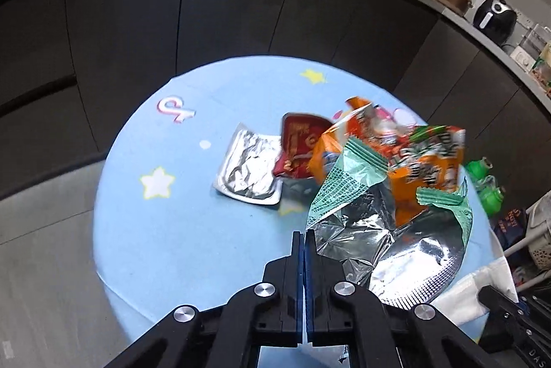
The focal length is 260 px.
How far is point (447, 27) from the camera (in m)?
1.115
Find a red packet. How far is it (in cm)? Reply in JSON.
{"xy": [297, 145], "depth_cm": 26.6}
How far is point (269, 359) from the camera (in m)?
0.165
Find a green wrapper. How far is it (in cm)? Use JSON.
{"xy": [351, 182], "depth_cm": 13.9}
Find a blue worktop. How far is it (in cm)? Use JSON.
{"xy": [176, 232], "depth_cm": 20.5}
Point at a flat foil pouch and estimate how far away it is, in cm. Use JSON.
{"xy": [249, 170], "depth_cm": 26.0}
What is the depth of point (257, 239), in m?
0.230
